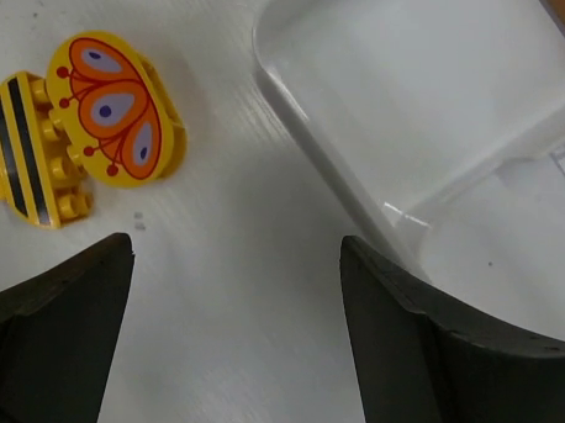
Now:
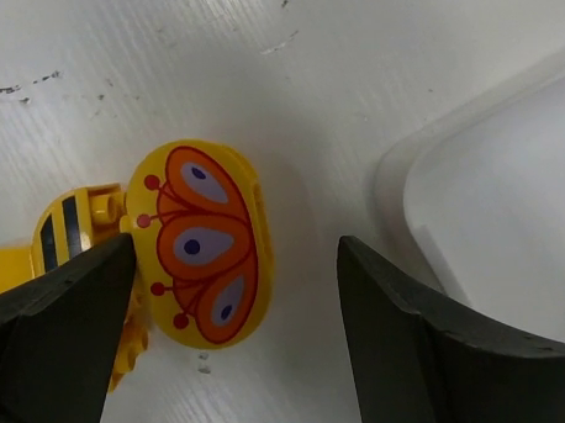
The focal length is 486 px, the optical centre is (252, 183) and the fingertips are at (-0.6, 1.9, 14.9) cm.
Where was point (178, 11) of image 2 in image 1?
out of view
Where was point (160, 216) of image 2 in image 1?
[76, 95]
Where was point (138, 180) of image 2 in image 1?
[52, 73]
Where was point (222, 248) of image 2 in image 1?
[128, 105]
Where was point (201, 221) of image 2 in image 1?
[106, 90]
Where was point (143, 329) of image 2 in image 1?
[86, 191]
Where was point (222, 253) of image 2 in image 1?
[129, 109]
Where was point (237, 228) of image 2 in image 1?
[134, 87]
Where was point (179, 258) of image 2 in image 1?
[98, 123]
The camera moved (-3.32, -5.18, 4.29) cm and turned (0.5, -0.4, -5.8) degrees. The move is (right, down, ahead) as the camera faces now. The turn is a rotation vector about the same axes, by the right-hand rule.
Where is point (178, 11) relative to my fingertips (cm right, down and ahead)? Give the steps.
In image 1: out of view, so can't triangulate
Depth ~ 17.1 cm
Right of the camera = (x - centre x) * depth / focal length = (178 - 252) * 17.1 / 486 = -2.6 cm
Down from the camera = (y - centre y) * depth / focal length = (11 - 183) * 17.1 / 486 = -6.1 cm
Offset = (right, down, depth) - fingertips = (-2.6, -6.1, 17.1) - (-0.6, 1.9, 14.9) = (-2.0, -8.0, 2.2) cm
Would the fingertips close on that exact spot? no
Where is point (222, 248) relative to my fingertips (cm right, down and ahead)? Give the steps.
In image 1: (128, 105)
Lens distortion: small
Corrected for the turn = (128, 105) rotated by (-0.5, 0.4, 5.8) degrees = (140, 98)
Shift in y = 98 - 248 = -150 px
Pixels from centre = 98 - 183 = -85 px
Depth = (focal length * move down - pixels from centre * move ahead) / shift = (486 * (-5.18) - (-85) * 4.29) / (-150) = (-2517.48 - (-364.65)) / (-150) = -2152.83 / (-150) = 14.4 cm
Right of the camera = (x - centre x) * depth / focal length = (222 - 252) * 14.4 / 486 = -0.9 cm
Down from the camera = (y - centre y) * depth / focal length = (248 - 183) * 14.4 / 486 = 1.9 cm
Offset = (right, down, depth) - fingertips = (-0.9, 1.9, 14.4) - (-0.6, 1.9, 14.9) = (-0.3, 0.0, -0.5) cm
Would the fingertips close on that exact spot? yes
